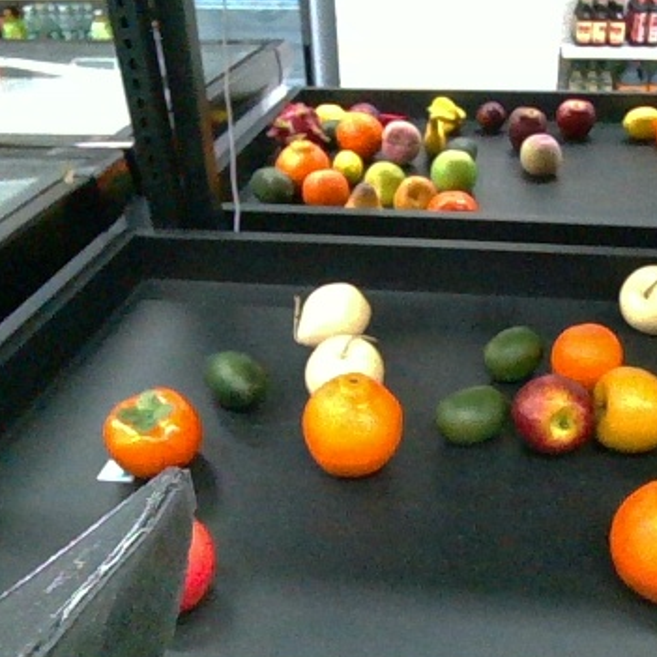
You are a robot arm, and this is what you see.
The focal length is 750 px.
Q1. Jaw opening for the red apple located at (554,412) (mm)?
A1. About 80 mm.

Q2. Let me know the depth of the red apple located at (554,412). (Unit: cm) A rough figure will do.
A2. About 74 cm.

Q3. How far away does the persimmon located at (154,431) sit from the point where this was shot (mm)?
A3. About 705 mm.

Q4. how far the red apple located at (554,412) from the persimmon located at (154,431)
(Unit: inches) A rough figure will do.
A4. About 15 in.

